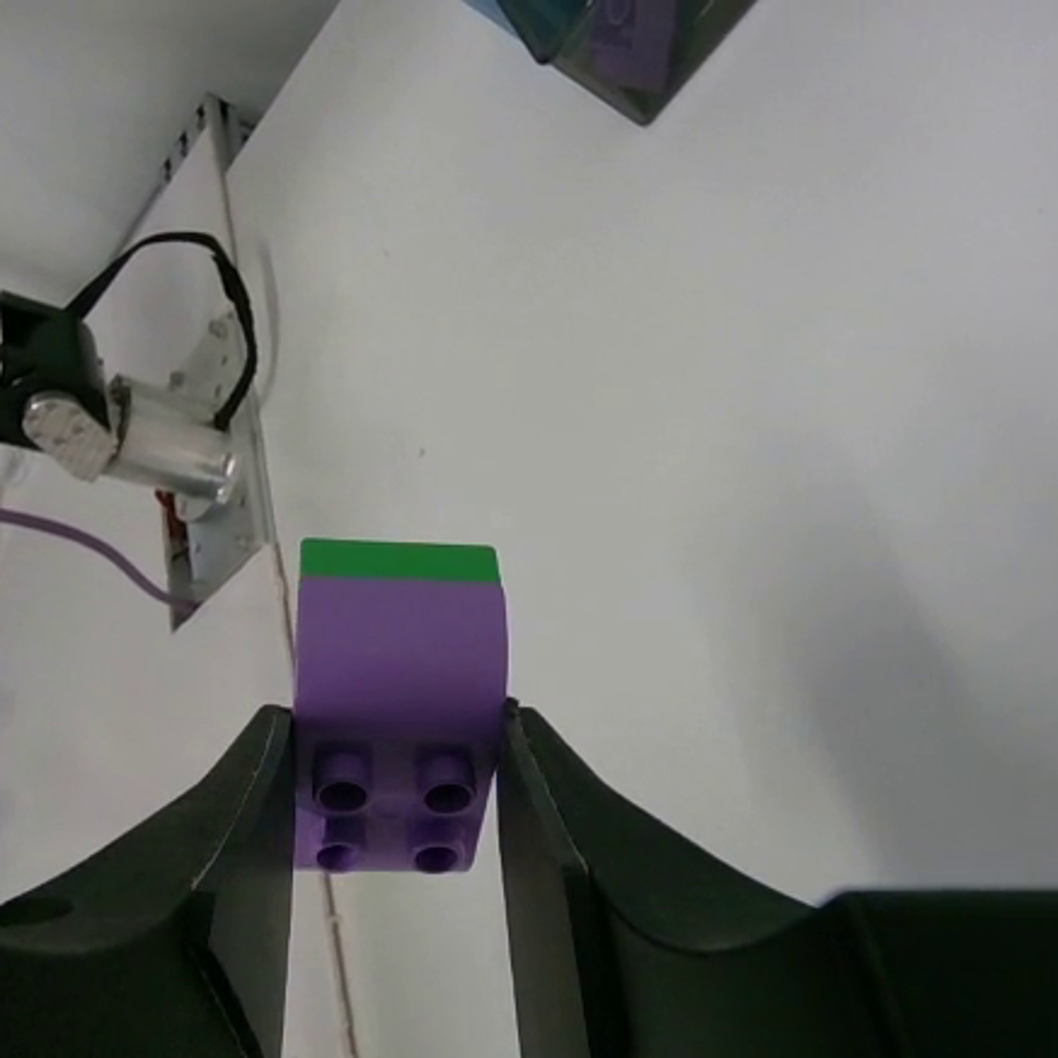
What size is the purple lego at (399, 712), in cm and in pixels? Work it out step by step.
Actual span ~ 5.4 cm
Edge pixels: (396, 869), (404, 545)
Apparent span = sqrt((404 - 396)**2 + (869 - 545)**2) = 324 px
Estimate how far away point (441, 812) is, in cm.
14.7
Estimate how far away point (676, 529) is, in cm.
36.4
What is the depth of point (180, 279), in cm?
75.6
